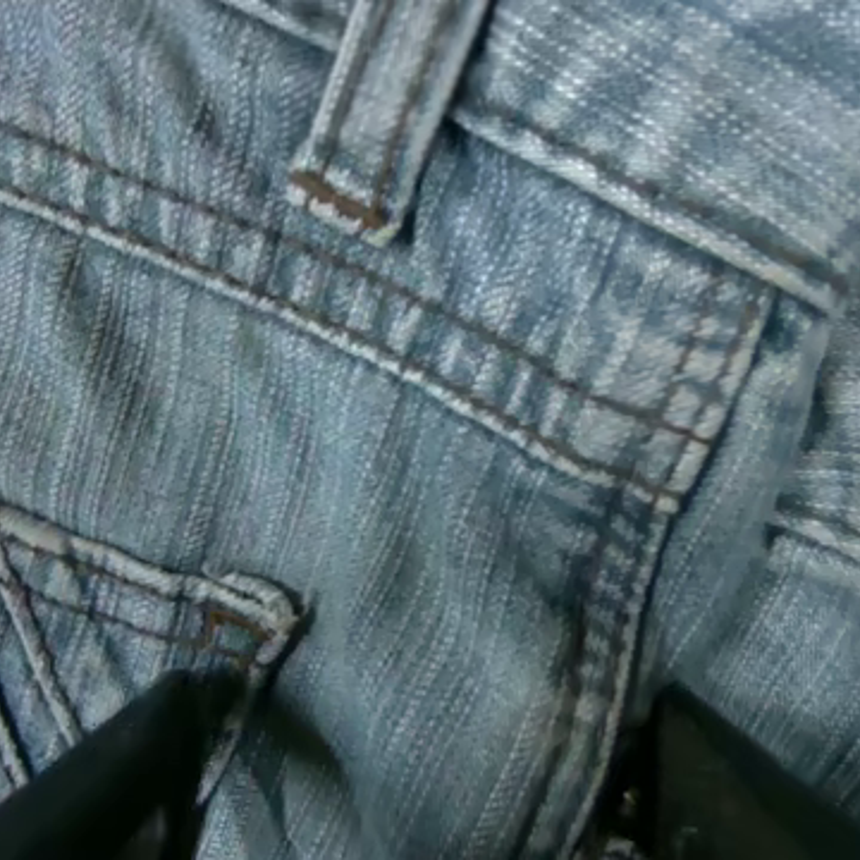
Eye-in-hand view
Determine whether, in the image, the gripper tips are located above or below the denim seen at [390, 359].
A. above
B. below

B

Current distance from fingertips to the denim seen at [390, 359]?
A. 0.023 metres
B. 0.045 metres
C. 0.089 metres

B

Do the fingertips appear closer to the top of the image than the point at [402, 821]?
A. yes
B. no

A

